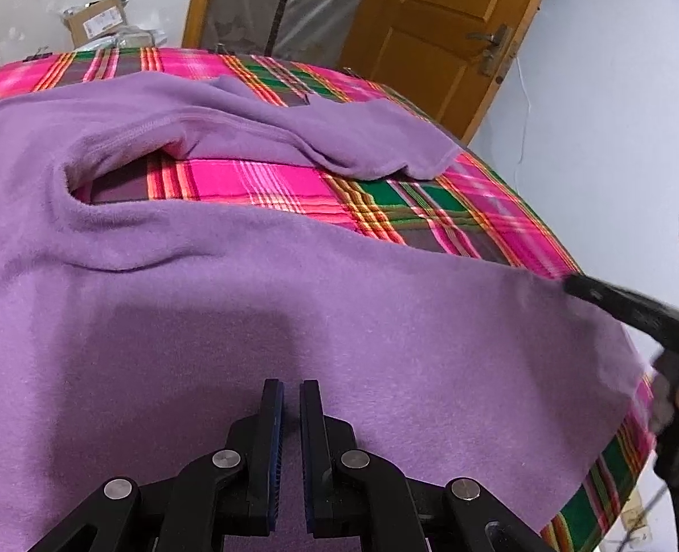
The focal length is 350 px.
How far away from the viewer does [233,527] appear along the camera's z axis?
5.8 cm

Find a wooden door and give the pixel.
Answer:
(457, 9)

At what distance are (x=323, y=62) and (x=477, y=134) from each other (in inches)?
38.74

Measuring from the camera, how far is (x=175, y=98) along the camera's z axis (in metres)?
0.262

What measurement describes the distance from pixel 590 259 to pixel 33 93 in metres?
1.186

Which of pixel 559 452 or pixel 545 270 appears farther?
pixel 545 270

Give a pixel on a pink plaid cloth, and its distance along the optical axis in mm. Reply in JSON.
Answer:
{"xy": [241, 181], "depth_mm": 225}

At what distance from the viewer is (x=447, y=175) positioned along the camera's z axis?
1.232 ft

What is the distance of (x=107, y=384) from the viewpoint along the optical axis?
103 mm

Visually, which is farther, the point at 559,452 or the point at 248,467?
the point at 559,452

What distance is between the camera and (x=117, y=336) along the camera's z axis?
117mm

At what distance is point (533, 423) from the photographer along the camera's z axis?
0.165 m

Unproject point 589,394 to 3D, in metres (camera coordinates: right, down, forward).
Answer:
(0.185, 0.080, 0.198)

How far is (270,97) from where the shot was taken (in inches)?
14.56

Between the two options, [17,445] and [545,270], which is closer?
[17,445]

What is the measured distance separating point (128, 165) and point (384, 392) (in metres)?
0.210

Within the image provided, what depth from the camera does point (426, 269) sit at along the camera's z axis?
0.214 m

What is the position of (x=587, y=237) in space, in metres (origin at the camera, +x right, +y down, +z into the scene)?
(0.710, -0.120, 0.817)

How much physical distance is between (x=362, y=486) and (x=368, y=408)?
68 millimetres
